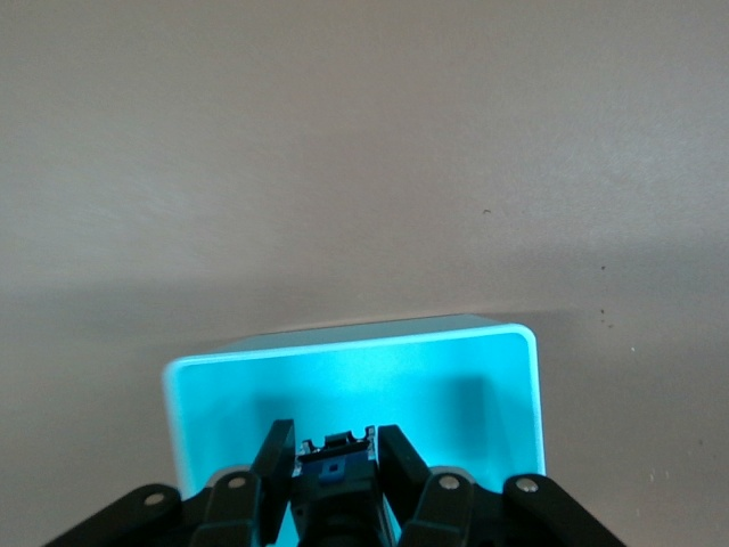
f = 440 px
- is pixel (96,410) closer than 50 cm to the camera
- yes
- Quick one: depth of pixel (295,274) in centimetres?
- 23.8 cm
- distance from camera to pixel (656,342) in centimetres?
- 23.6 cm
